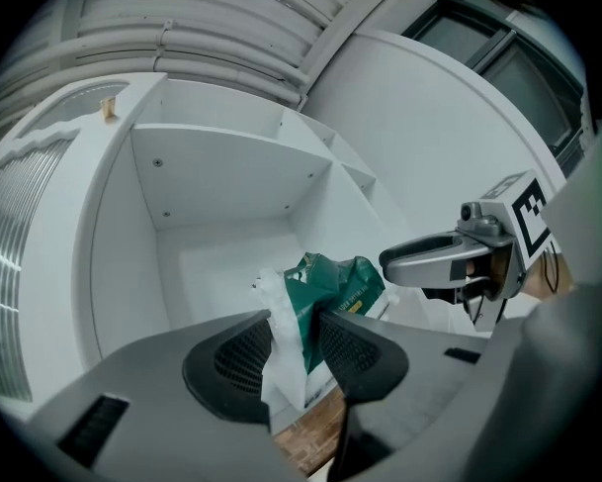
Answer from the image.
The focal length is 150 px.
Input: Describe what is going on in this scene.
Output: A gripper with dark, textured finger pads is holding a crumpled packet in front of an open, empty compartment of a pale furniture unit. Another robotic gripper with a black-and-white square marker is visible on the right. Pipes run along the wall or ceiling at the top left, and there are dark-framed windows at the top right.
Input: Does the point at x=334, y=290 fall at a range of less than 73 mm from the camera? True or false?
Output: False
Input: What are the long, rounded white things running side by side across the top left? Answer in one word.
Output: Pipes
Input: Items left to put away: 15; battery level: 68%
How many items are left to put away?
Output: There are 15 items left to put away.
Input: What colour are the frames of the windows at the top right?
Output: Dark grey or black
